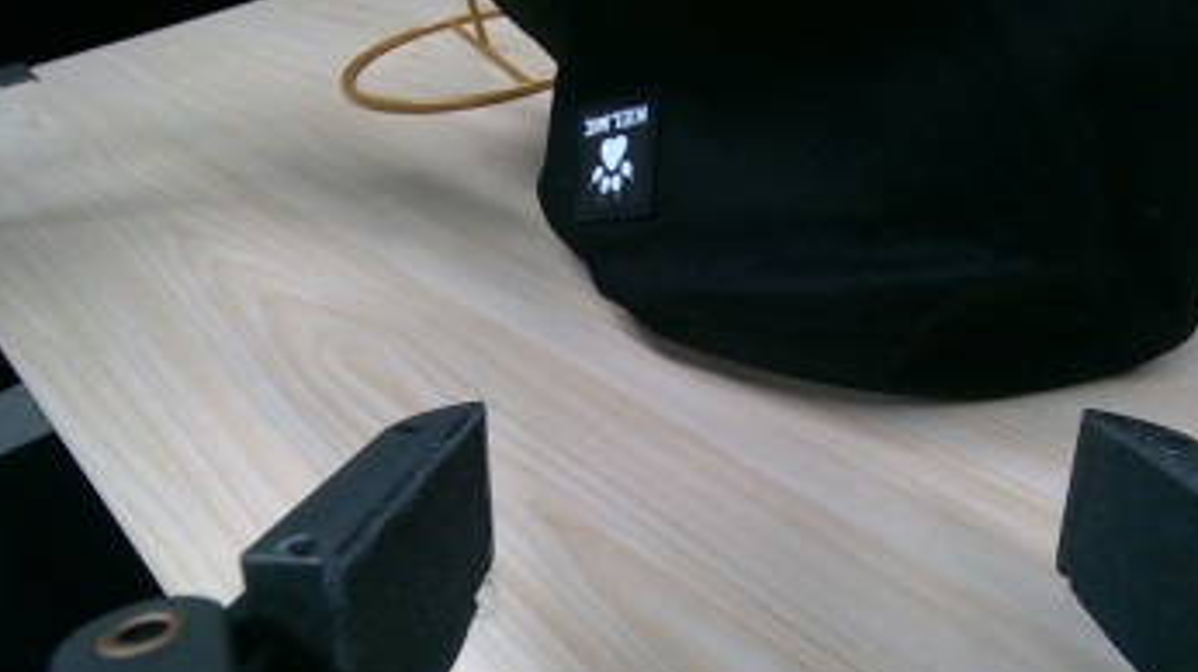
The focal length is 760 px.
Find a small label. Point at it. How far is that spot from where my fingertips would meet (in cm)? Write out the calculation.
Where the fingertips would meet: at (761, 431), depth ≈ 11.2 cm
Small label: at (618, 122), depth ≈ 18.5 cm
Ahead = object depth - fingertip depth = 18.5 - 11.2 = 7.3 cm
Right of the fingertips ≈ -2.9 cm
Down from the fingertips ≈ -7.2 cm
Total distance = √(ahead² + right² + down²) = √(7.3² + (-2.9)² + (-7.2)²) = 10.7 cm
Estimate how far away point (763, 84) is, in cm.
16.1
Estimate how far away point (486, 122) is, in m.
0.35
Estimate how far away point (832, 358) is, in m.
0.18
